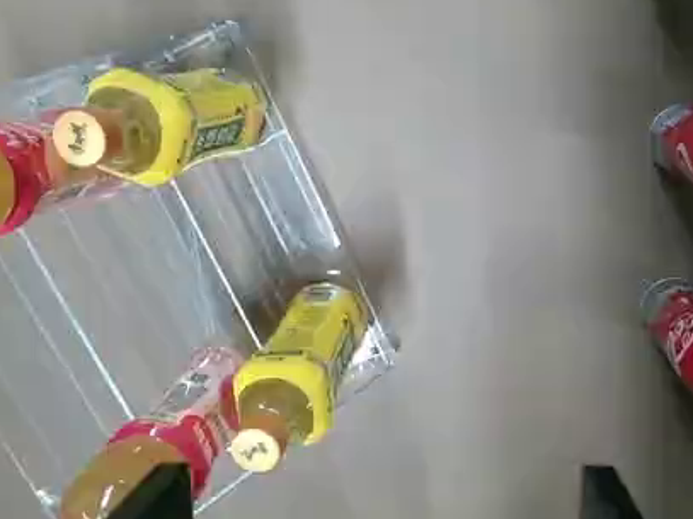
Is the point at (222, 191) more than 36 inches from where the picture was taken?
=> No
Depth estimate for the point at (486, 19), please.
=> 19.6 inches
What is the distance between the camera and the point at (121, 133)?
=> 14.4 inches
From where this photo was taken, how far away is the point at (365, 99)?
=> 21.1 inches
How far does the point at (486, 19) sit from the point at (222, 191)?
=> 10.3 inches
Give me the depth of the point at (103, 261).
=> 24.5 inches
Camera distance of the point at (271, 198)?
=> 22.6 inches
